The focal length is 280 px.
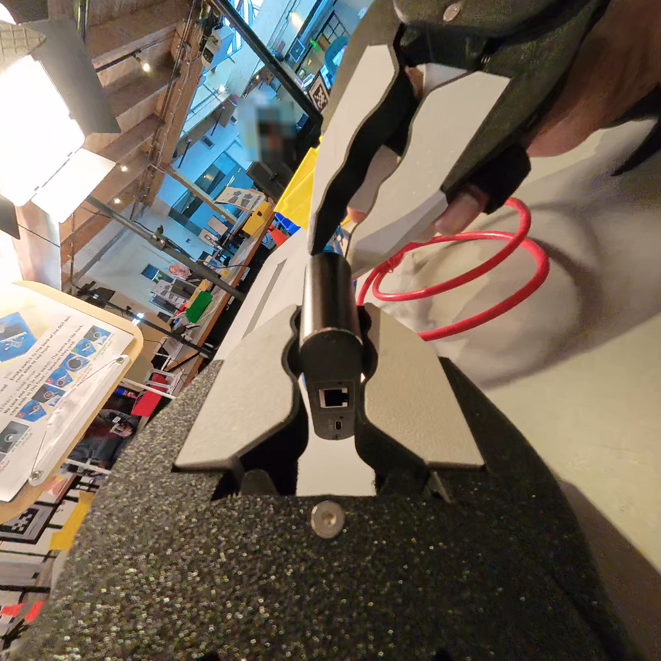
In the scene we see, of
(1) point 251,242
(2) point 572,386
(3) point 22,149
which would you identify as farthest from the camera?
(1) point 251,242

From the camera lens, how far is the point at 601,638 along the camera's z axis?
0.04 metres

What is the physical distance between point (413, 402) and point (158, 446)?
66 millimetres

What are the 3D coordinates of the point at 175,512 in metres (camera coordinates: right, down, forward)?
(-0.030, 0.035, 0.054)

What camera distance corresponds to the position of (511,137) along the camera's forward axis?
0.323ft

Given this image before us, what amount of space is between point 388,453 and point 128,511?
0.06 metres

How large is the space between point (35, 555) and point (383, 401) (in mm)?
6496

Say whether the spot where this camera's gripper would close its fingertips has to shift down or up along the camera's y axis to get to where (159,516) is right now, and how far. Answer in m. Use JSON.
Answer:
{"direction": "down", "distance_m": 0.046}

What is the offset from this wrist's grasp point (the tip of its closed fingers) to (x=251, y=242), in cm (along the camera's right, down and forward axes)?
(-68.4, -74.8, 225.8)

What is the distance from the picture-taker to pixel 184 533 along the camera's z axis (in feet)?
0.16

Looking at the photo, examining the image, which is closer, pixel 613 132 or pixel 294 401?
pixel 294 401

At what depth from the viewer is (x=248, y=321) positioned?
2.088 ft

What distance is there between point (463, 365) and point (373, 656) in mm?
165

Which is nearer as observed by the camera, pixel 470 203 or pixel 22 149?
pixel 470 203

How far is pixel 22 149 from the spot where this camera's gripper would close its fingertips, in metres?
0.74

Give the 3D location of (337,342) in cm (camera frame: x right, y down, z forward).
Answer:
(0.2, 0.4, 9.1)

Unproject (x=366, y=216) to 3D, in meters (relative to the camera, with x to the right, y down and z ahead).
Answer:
(0.016, -0.051, 0.123)

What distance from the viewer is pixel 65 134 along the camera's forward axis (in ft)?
1.86

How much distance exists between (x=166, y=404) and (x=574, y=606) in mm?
1792

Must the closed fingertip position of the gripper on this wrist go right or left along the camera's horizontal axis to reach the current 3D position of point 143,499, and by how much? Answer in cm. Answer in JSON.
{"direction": "left", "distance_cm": 3.7}

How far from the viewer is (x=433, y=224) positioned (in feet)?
0.46

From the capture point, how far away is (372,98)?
120mm

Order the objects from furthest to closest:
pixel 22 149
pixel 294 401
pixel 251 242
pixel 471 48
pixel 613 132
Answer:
pixel 251 242
pixel 22 149
pixel 613 132
pixel 471 48
pixel 294 401

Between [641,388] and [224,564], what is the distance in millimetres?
162

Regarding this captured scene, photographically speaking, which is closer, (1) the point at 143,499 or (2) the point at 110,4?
(1) the point at 143,499

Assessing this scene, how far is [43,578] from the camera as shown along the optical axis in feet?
13.00

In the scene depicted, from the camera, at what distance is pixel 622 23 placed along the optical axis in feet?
0.36
